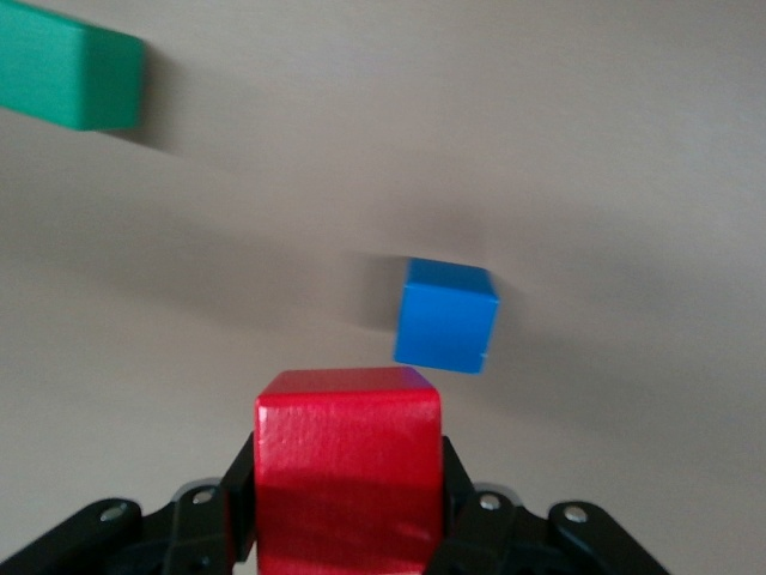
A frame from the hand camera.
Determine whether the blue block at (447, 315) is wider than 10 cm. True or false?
false
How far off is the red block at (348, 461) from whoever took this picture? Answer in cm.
13 cm
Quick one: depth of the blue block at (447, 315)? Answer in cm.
25 cm
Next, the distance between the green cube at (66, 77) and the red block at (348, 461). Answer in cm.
22 cm
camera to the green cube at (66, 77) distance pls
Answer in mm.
211 mm
